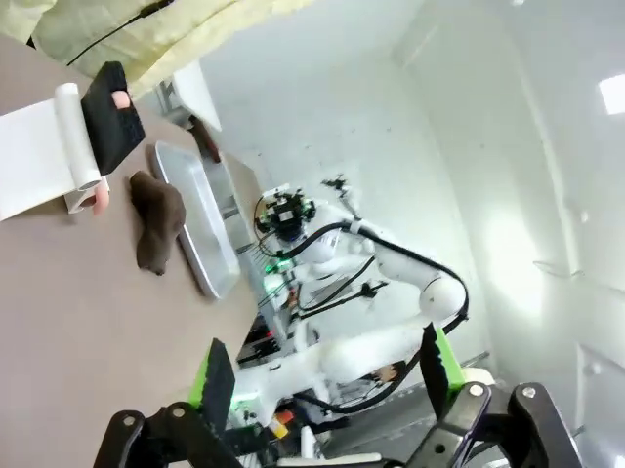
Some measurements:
> What's the distance from my viewpoint to the point at (463, 184)?
A) 3.21 meters
B) 5.97 meters
A)
> What is the distance between the camera and the point at (562, 280)?
A) 4.69 meters
B) 2.11 meters
C) 3.15 meters
D) 6.98 meters
B)
> What is the direct line distance between the point at (56, 370) and the point at (269, 169)?
A) 5.24 meters
B) 2.23 meters
C) 8.04 meters
D) 3.42 meters
D)
